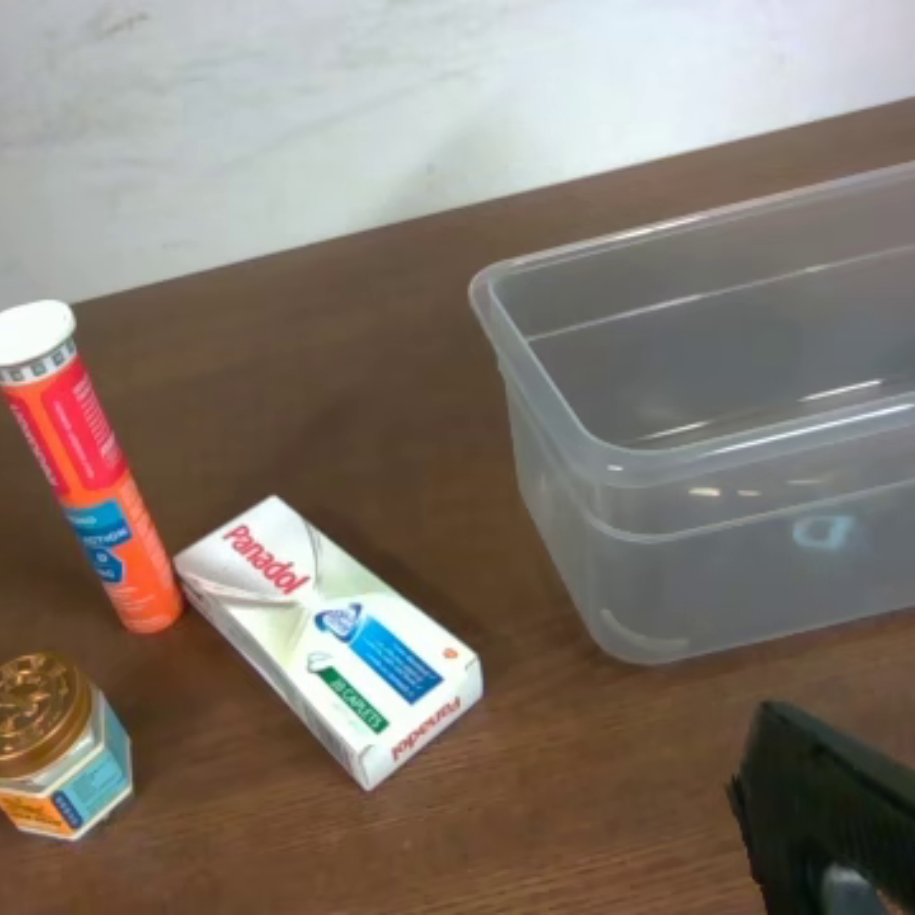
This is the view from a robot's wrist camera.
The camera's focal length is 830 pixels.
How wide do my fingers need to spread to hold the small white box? 5.1 cm
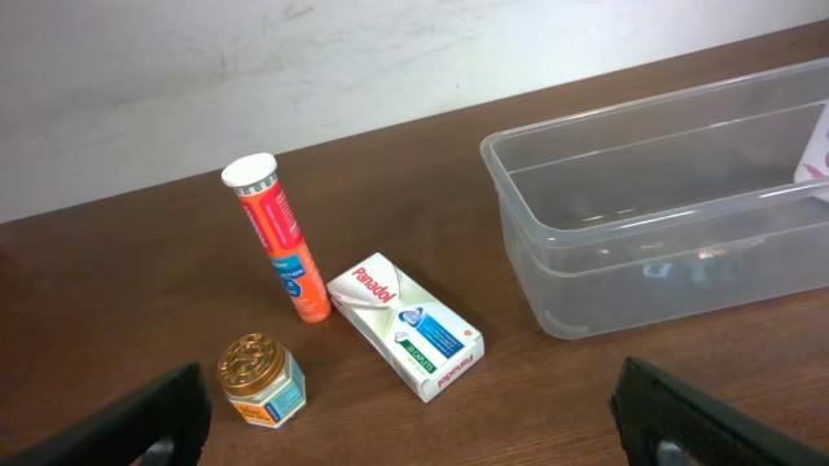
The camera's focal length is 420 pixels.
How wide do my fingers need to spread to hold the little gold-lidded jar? 5.7 cm
